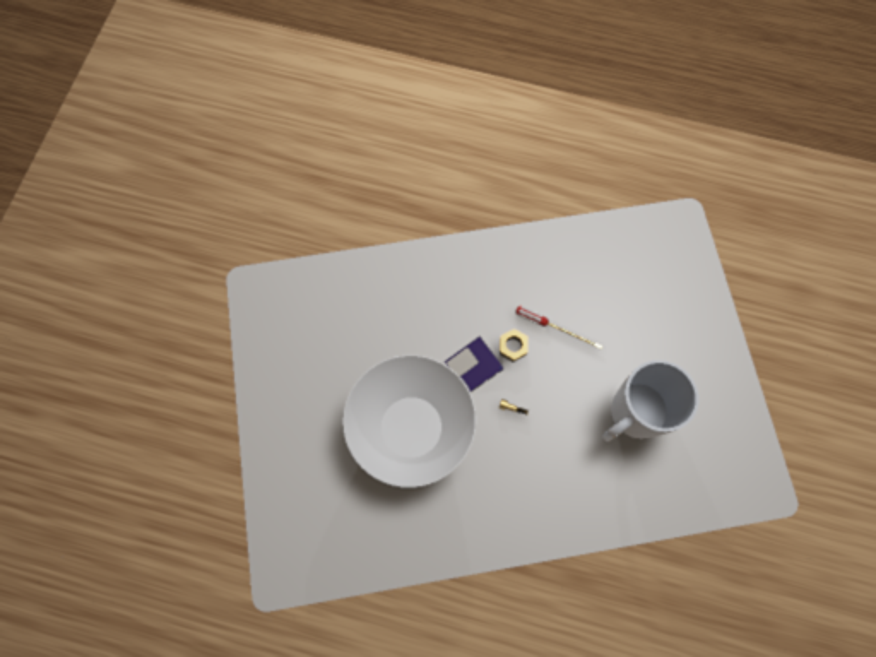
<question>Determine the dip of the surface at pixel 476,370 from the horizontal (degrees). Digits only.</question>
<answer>11</answer>
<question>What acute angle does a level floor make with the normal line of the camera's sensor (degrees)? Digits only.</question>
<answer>72</answer>
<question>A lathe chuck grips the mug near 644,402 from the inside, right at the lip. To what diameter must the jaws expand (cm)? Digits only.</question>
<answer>7.0</answer>
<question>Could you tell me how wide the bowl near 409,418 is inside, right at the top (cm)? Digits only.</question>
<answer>14.0</answer>
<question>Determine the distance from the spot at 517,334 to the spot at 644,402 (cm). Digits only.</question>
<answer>16.5</answer>
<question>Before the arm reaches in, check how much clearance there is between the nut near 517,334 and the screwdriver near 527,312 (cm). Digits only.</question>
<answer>2.1</answer>
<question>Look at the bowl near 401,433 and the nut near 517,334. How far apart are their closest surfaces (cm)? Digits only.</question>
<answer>7.6</answer>
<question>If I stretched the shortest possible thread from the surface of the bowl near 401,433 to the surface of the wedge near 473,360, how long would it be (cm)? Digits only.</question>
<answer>3.5</answer>
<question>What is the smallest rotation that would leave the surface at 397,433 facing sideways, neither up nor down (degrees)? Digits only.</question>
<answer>90</answer>
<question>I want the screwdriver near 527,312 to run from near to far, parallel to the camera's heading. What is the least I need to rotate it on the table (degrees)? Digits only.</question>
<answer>65</answer>
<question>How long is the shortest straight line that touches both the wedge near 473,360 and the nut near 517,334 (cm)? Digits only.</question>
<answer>0.7</answer>
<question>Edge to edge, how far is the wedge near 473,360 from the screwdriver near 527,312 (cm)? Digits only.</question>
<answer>5.3</answer>
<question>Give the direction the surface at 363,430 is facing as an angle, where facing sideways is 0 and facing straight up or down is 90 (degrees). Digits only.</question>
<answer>35</answer>
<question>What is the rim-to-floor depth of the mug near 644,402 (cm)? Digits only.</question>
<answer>7.7</answer>
